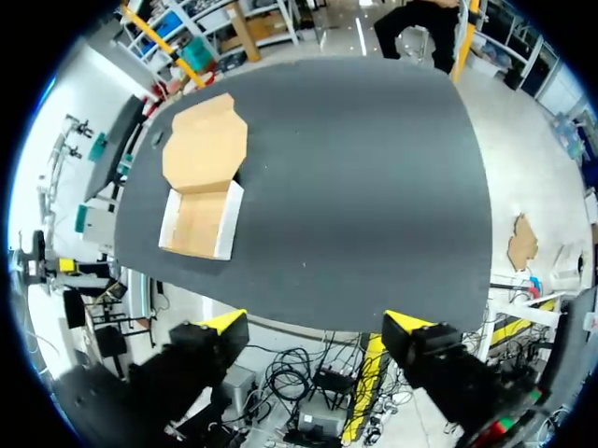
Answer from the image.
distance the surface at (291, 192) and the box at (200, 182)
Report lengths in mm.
194 mm
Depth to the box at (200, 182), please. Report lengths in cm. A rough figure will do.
34 cm
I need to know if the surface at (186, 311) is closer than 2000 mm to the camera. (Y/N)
Y
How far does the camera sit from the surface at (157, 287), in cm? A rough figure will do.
132 cm
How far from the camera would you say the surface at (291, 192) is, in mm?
343 mm
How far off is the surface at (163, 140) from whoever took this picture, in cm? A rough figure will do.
49 cm
